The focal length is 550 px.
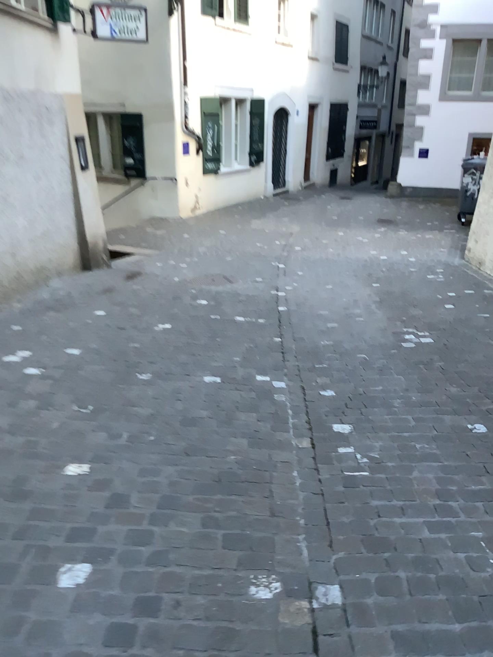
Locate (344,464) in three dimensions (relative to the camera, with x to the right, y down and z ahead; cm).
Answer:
(45, 66, 250)

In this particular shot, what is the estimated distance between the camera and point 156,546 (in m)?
1.90

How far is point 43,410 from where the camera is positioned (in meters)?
2.91

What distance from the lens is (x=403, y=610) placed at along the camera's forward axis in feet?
5.38

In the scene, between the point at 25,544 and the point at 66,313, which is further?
the point at 66,313

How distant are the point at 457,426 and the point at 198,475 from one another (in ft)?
4.70

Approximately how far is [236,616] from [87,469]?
1.02 meters

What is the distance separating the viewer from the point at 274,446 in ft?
8.79

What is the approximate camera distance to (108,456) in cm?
248

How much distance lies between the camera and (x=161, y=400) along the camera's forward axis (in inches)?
124

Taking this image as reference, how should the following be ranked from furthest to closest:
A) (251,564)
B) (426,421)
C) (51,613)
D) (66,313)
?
(66,313) > (426,421) > (251,564) > (51,613)

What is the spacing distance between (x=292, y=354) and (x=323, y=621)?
8.42 feet

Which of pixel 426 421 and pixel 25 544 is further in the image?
pixel 426 421

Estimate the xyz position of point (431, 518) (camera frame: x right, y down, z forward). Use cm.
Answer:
(71, 76, 209)

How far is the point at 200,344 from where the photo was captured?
4.24m

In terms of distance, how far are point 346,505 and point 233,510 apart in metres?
0.45

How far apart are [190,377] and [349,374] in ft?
3.48

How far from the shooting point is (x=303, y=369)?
3766 millimetres

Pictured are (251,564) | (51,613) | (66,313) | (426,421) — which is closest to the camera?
(51,613)

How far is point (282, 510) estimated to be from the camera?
7.04 ft

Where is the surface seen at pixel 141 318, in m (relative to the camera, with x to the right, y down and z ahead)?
(-0.93, -0.03, 4.86)

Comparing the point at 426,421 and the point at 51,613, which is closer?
the point at 51,613

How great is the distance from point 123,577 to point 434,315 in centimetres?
397
